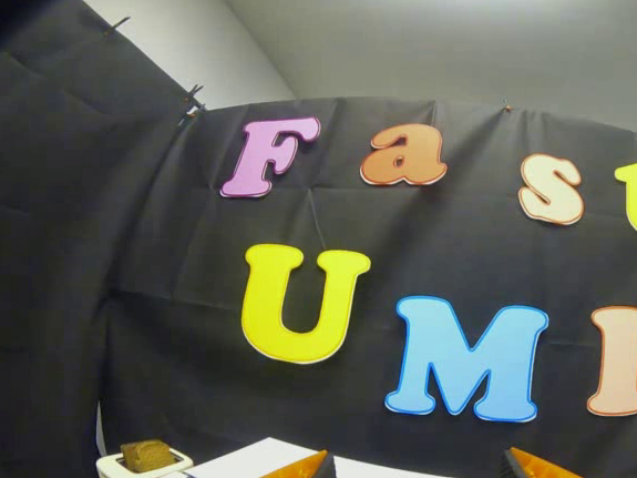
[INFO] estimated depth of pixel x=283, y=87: 264.6 centimetres
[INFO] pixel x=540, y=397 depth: 55.9 centimetres
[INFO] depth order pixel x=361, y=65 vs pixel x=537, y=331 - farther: pixel x=361, y=65
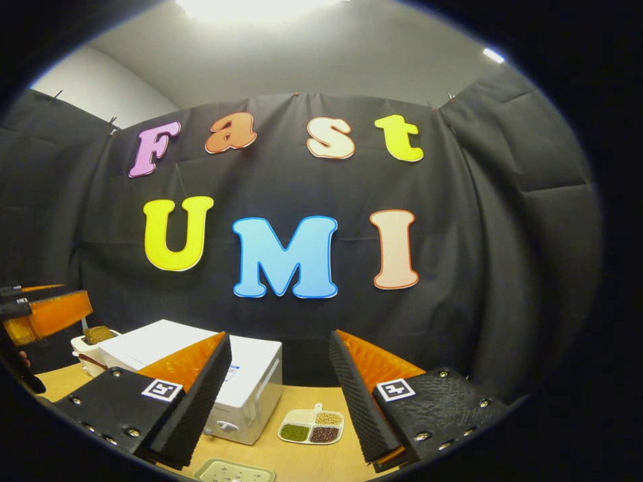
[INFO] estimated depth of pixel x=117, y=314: 57.0 centimetres
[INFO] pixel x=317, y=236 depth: 66.9 centimetres
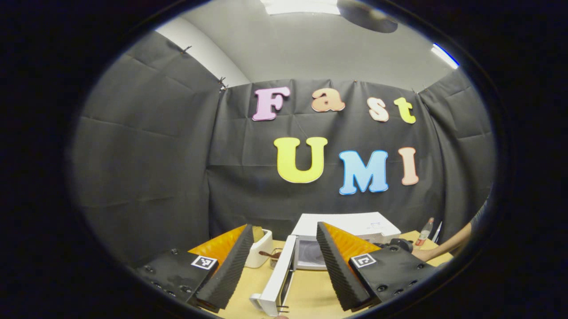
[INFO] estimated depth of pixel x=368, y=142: 86.9 centimetres
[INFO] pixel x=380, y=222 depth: 46.5 centimetres
